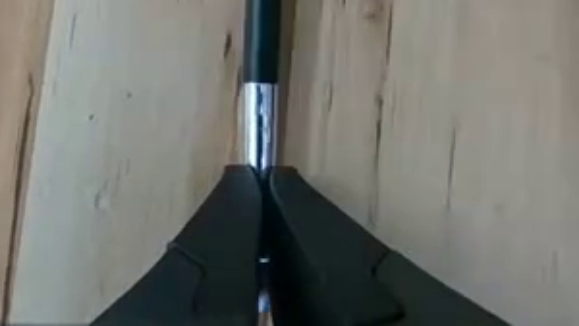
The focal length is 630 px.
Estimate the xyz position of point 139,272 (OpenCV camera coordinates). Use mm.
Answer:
(-20, 14, 81)

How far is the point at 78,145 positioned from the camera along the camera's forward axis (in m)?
0.08

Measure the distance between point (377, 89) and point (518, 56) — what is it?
0.067 feet

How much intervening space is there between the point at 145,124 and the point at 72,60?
1.3 cm

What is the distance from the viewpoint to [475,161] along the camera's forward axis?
8.9 cm

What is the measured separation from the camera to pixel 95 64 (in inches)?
3.08

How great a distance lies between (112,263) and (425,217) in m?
0.04

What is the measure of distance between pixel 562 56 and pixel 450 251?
31 mm

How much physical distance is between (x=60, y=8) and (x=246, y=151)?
3.1 centimetres

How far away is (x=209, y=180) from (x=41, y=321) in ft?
0.09

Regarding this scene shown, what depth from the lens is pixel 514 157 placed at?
3.56 inches

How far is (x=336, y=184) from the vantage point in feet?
0.28

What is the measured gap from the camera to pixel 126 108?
80 mm

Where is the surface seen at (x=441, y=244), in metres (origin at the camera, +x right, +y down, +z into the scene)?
(0.020, 0.011, 0.089)

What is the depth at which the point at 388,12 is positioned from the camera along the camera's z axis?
0.283 ft

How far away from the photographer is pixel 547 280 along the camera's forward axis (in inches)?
3.63

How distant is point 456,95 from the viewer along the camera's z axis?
8.8cm

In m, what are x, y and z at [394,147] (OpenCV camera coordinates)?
(0.014, -0.002, 0.087)
